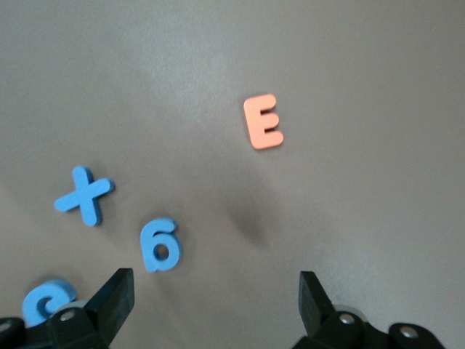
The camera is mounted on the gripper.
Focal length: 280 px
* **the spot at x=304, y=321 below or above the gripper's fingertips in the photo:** Below
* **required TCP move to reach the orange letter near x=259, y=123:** Right by 25 millimetres, up by 95 millimetres, forward by 20 millimetres
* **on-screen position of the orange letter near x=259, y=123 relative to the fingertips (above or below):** Above
